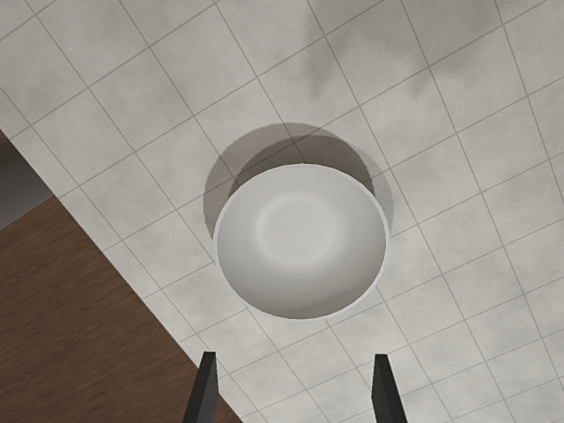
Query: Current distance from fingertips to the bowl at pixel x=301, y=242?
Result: About 19.5 cm.
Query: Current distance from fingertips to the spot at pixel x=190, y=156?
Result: About 21.1 cm.
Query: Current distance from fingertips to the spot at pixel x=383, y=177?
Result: About 21.0 cm.
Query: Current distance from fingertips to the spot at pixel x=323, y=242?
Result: About 19.7 cm.
